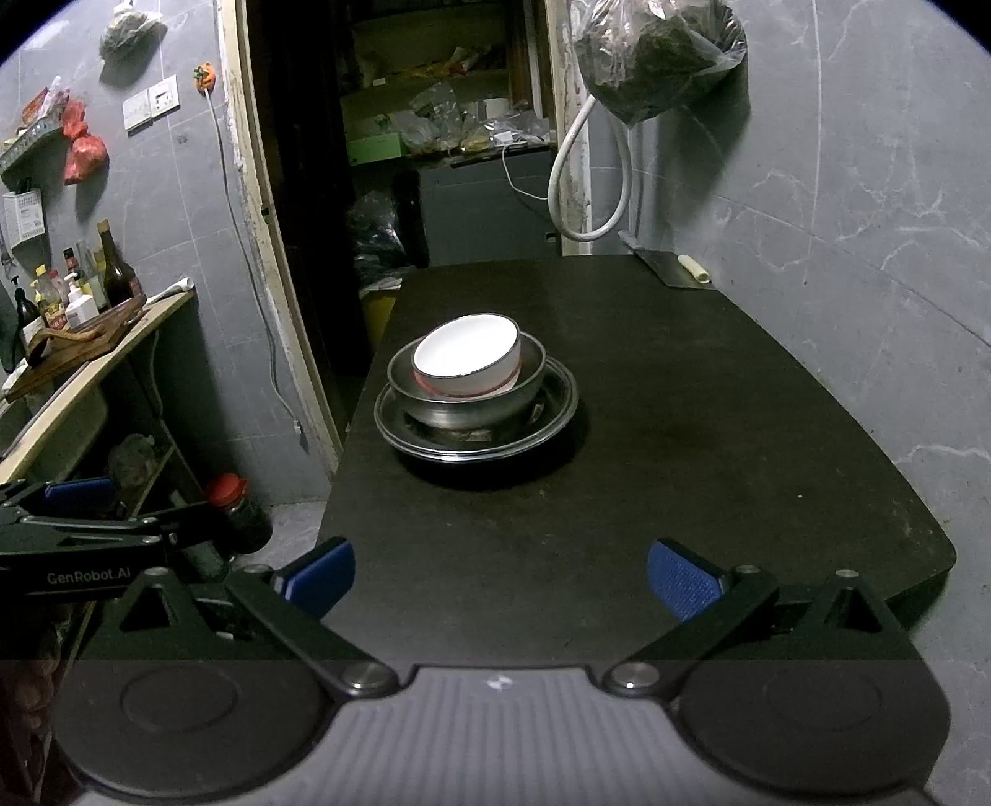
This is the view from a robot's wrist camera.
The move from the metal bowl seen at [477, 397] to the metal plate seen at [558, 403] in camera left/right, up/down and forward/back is 62 mm right, 4 mm down and 15 mm forward.
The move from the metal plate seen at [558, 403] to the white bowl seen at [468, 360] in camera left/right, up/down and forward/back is 69 mm left, 31 mm up and 17 mm back.
